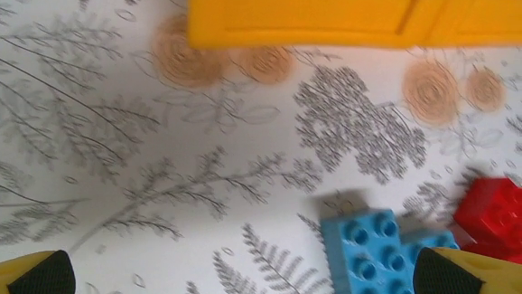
If this image were mirrored top-to-bottom, would the blue brick seen at (372, 281) then be to the right or left of the red lego seen at (489, 213)? Answer: Left.
From the camera's view, the space between the blue brick seen at (372, 281) and the red lego seen at (489, 213) lies on which side of the blue brick seen at (372, 281), right or left? Answer: Right.
To put the light blue lego seen at (414, 241) at the image centre by sliding the object itself, should it move left or right? Answer: Left.
Where should a text box go to avoid covering the light blue lego seen at (414, 241), left or right? Answer: Left.
Turn the image a quarter turn counterclockwise. Which of the blue brick seen at (372, 281) or the red lego seen at (489, 213) would then be further left? Answer: The red lego.
